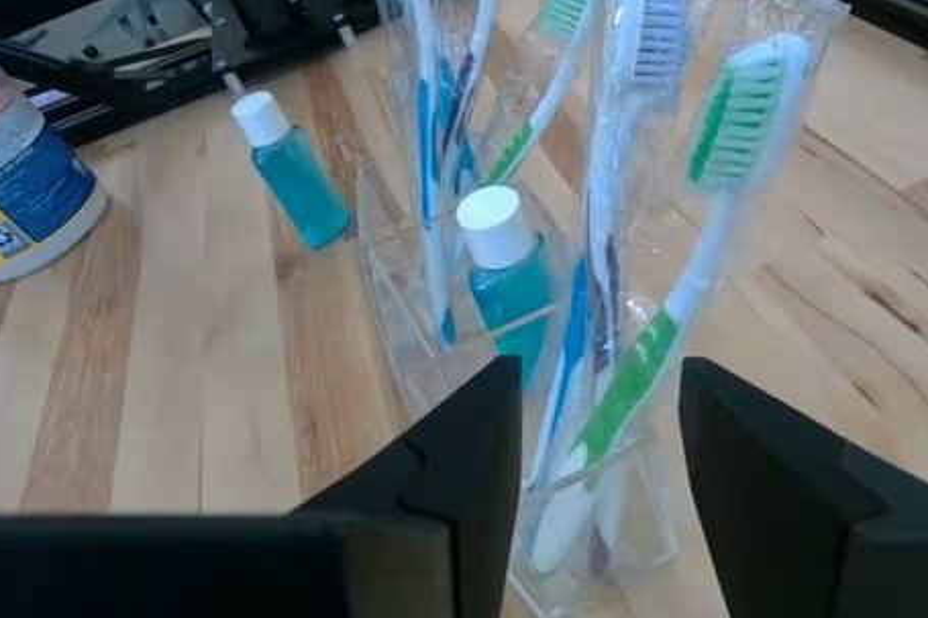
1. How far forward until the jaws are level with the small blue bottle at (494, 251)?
121 mm
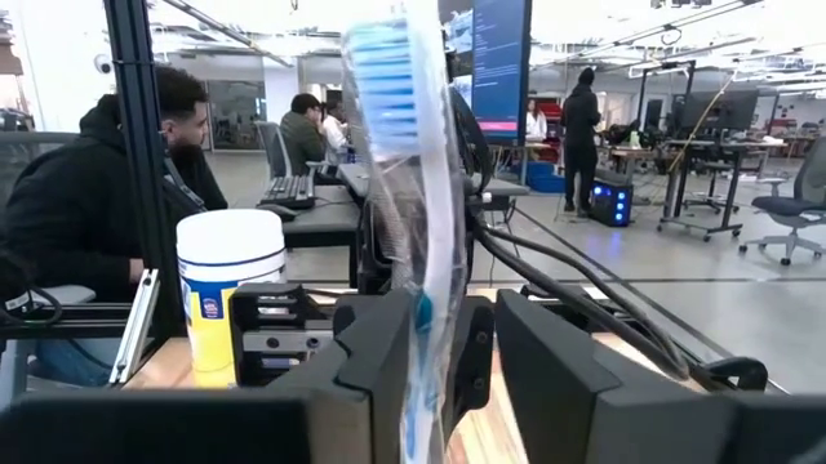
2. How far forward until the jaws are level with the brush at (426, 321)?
6 mm
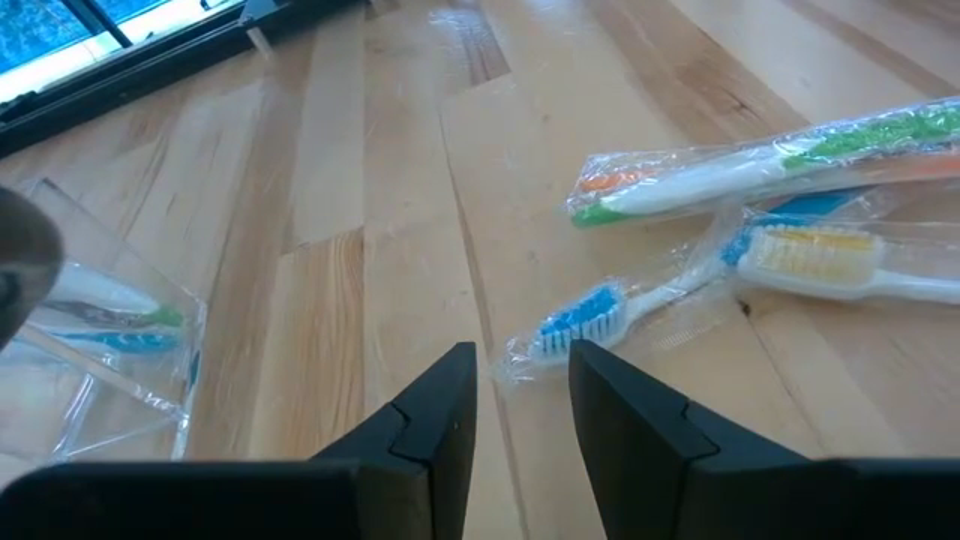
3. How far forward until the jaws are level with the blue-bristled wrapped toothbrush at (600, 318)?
32 mm
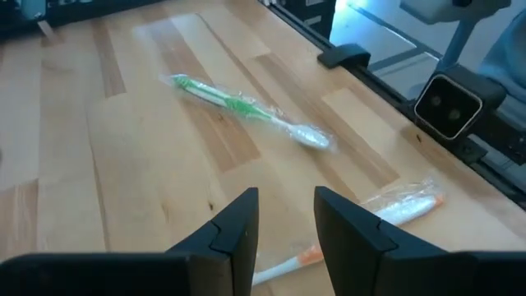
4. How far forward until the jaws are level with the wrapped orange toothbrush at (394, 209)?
72 mm
